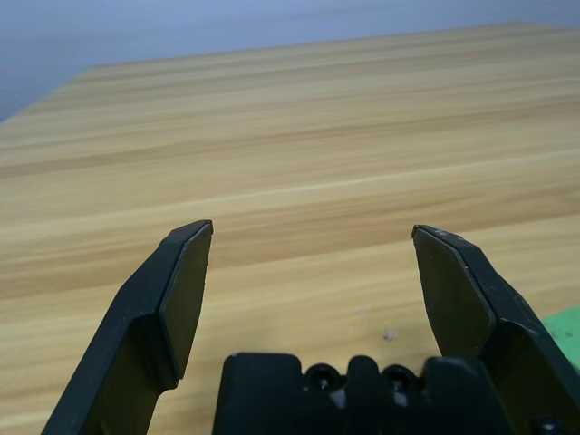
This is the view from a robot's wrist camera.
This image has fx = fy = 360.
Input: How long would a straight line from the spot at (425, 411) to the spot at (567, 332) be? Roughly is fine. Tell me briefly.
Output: ~147 mm
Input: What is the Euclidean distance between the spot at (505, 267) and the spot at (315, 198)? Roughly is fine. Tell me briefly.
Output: roughly 137 mm
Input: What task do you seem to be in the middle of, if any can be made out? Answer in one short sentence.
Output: No clear task can be made out, as the gripper is empty over a mostly bare tabletop.
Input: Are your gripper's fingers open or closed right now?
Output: The gripper is open.
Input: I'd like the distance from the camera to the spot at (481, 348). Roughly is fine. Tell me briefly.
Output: Somewhere near 79 mm.
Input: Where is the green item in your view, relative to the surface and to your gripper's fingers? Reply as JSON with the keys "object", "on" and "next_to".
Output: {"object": "green item", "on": "wood-grain surface", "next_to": "right gripper finger"}
